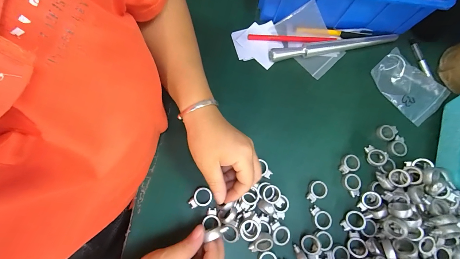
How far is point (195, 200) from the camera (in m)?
0.303
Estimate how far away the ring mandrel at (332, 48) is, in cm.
37.2
